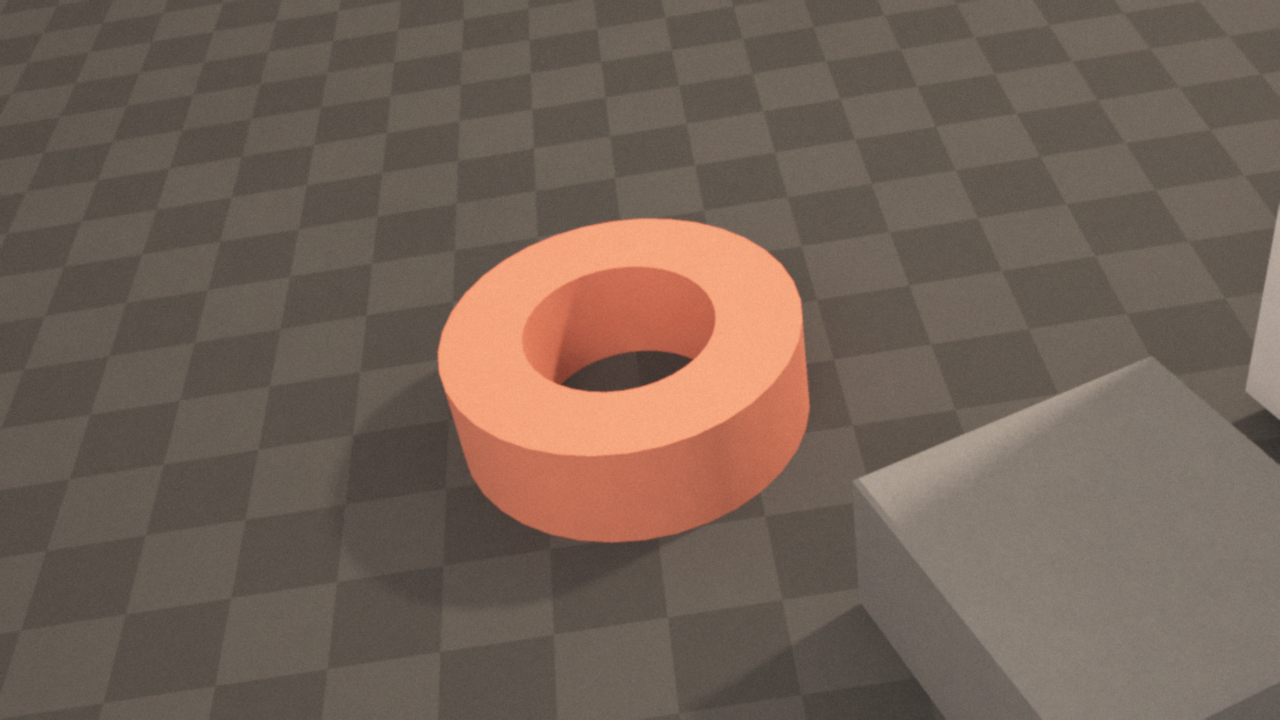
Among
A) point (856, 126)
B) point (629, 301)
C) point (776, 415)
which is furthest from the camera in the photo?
point (856, 126)

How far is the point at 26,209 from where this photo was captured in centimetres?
32.5

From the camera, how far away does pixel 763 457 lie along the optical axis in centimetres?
22.4

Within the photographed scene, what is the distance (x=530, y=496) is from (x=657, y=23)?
16.7 centimetres

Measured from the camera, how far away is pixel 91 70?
0.38 m

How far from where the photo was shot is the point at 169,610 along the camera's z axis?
0.739 feet

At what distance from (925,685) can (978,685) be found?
19 millimetres

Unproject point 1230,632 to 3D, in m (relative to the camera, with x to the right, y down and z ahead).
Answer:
(0.068, 0.031, 0.164)

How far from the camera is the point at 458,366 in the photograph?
0.758 ft

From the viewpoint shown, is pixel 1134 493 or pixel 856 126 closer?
pixel 1134 493

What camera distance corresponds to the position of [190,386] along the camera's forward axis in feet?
0.88

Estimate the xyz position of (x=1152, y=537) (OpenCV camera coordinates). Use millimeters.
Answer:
(63, 22, 176)

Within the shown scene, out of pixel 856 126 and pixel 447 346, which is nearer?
pixel 447 346

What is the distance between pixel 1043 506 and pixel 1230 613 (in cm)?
2.6

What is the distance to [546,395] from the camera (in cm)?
22.3

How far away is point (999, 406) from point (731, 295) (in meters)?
0.05

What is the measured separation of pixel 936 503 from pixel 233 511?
4.74 inches

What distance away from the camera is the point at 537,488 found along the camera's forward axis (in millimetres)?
220

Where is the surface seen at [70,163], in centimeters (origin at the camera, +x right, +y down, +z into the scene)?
(-13.5, -4.7, 33.9)

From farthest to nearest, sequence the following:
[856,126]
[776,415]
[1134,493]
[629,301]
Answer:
[856,126]
[629,301]
[776,415]
[1134,493]

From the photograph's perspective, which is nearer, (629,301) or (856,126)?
(629,301)

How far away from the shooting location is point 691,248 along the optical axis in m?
0.25

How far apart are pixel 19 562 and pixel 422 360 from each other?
0.08 meters
